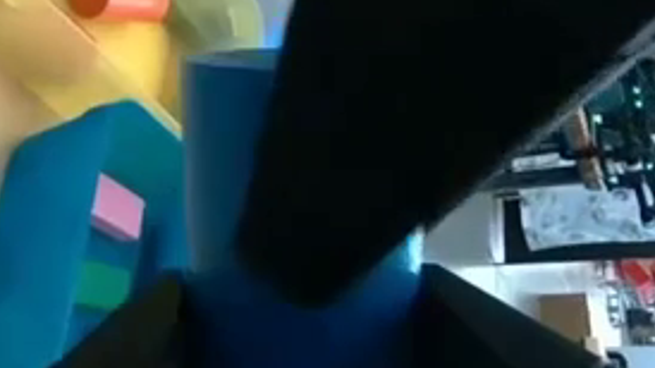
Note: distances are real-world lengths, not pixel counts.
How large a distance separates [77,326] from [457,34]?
1.226ft

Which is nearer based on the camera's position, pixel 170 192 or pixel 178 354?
pixel 178 354

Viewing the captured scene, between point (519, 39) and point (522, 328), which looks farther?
point (522, 328)

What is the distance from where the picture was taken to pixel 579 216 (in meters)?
4.39

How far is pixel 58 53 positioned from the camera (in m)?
0.35

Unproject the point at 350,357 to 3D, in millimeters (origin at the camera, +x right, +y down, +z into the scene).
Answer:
(2, 20, 91)

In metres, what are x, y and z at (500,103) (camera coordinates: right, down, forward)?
(0.013, -0.006, 0.064)

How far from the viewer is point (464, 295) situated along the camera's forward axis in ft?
0.31

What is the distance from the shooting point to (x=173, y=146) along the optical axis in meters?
0.40

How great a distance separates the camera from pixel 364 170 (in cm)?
7.2

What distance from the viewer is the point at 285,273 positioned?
8.3 cm

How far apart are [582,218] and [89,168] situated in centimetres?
430.7

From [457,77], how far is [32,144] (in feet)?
1.11

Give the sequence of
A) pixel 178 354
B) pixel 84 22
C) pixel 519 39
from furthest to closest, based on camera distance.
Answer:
1. pixel 84 22
2. pixel 178 354
3. pixel 519 39

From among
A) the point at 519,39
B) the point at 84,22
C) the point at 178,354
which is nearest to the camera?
the point at 519,39

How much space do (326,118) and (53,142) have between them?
1.020 feet

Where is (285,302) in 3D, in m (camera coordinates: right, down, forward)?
(-0.005, 0.013, 0.087)

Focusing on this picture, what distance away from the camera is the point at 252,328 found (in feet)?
0.29

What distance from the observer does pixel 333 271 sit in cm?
8.0

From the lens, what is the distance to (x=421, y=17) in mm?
63
